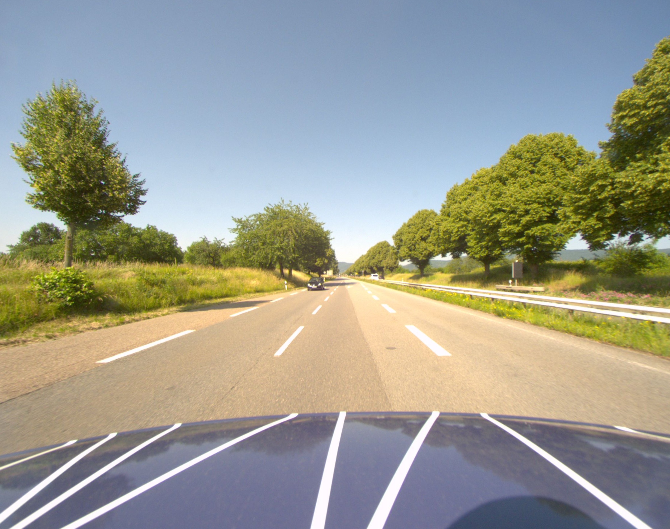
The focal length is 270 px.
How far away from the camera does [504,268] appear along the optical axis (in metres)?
47.9

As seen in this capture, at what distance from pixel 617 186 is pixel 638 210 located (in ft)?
7.70

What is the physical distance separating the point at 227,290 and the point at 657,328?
2135 cm

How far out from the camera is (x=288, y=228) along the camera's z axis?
3481 cm

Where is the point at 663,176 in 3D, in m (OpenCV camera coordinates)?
(15.42, -4.11, 12.59)

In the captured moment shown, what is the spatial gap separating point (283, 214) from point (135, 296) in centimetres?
2446

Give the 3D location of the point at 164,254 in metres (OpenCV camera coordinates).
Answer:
(-41.21, -2.32, 67.99)

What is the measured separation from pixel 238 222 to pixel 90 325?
2777cm

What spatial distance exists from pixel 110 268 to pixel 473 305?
75.3 feet

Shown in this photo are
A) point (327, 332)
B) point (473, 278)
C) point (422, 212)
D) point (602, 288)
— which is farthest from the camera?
point (422, 212)

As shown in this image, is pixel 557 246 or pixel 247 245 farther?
pixel 247 245

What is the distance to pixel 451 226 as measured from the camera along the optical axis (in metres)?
37.2

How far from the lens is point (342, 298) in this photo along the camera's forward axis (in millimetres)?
19178

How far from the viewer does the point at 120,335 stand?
8572mm

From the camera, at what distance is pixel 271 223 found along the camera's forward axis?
34.6 metres

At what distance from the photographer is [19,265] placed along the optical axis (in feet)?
46.5

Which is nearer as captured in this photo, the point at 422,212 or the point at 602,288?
the point at 602,288

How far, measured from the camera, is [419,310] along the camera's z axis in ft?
39.0

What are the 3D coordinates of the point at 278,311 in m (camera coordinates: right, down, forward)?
(-2.66, 2.24, 13.11)

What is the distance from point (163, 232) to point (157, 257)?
6.49 m

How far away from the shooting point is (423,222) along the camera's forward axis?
67.2 m

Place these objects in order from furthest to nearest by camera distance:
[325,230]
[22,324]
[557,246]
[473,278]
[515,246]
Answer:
[325,230], [473,278], [515,246], [557,246], [22,324]

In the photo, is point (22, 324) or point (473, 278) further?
point (473, 278)
